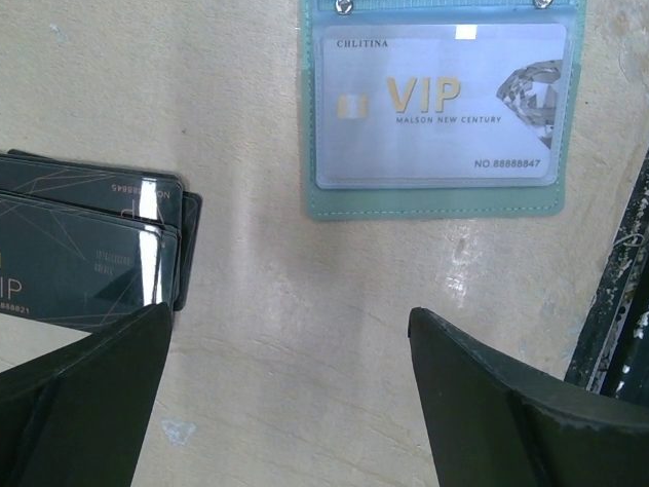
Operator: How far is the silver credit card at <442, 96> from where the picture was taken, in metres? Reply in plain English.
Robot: From the viewpoint of this photo, the silver credit card at <442, 96> is 0.170 m away.
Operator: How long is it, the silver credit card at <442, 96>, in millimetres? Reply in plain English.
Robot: The maximum extent of the silver credit card at <442, 96> is roughly 97 mm.
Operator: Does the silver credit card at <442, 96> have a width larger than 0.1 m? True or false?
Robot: false
